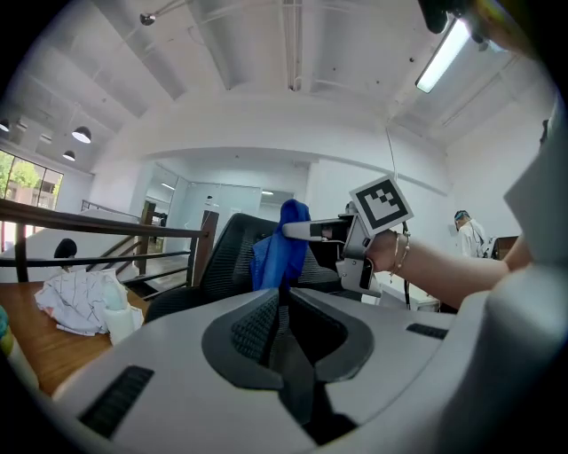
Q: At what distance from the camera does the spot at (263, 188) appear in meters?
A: 3.54
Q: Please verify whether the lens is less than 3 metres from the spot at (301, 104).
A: yep
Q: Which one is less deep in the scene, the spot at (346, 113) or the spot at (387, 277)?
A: spot at (387, 277)
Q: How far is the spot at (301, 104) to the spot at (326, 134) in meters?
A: 0.70
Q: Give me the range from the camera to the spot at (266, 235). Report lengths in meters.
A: 0.27
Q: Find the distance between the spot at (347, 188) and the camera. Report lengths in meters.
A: 1.47
